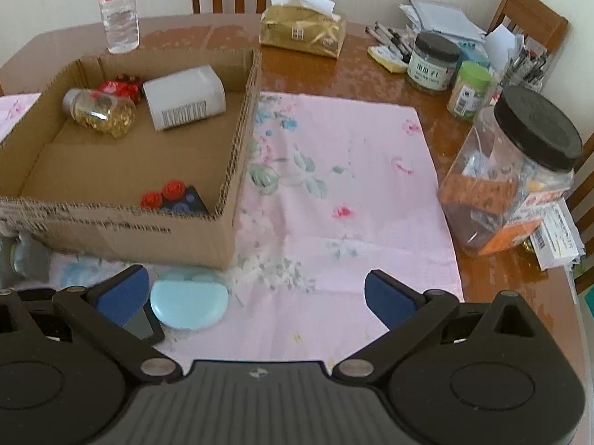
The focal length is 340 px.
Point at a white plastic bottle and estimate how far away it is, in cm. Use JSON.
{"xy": [185, 103], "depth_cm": 33.8}
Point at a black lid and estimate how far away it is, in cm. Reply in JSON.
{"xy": [538, 128], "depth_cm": 18.4}
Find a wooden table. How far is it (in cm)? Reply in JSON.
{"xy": [315, 69], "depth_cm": 47.3}
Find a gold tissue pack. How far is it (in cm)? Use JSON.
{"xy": [303, 30], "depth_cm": 47.2}
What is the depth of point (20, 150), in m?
0.295
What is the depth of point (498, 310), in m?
0.068
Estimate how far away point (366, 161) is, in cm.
34.8
